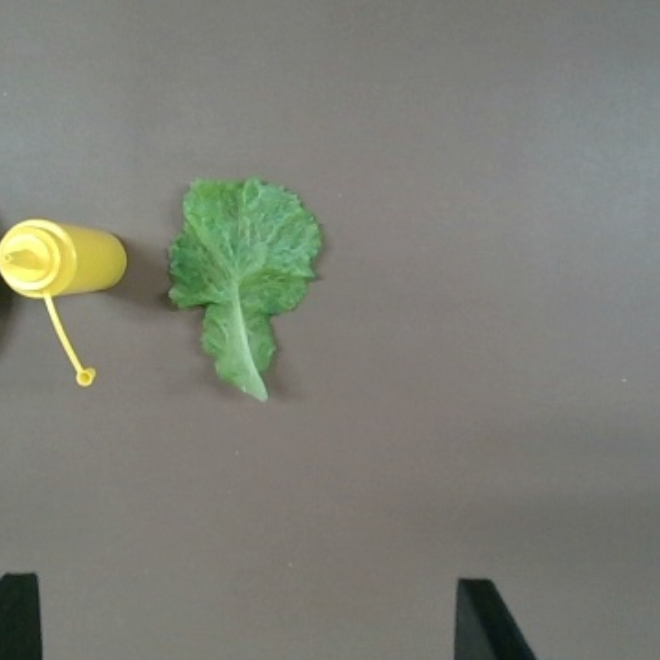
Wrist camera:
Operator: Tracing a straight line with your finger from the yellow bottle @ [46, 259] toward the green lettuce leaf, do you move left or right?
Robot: right
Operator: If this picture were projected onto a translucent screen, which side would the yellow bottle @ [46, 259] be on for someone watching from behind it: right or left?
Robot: right
